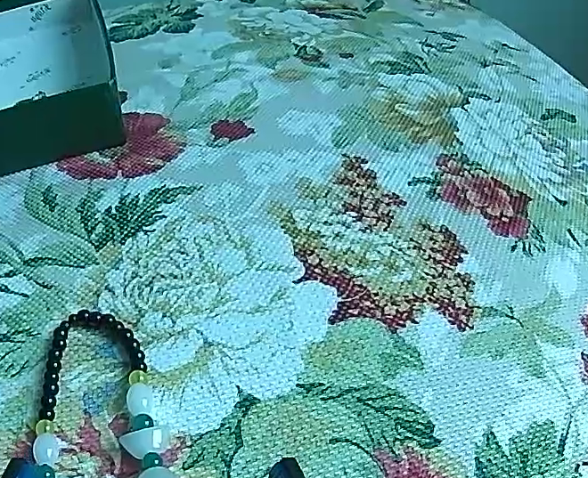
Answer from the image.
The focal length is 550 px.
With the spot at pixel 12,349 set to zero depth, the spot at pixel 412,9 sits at 9.8 inches.
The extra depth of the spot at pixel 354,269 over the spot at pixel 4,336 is 1.2 inches.
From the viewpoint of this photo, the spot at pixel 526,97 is 12.5 inches away.
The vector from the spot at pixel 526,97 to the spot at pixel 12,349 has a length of 12.4 inches.
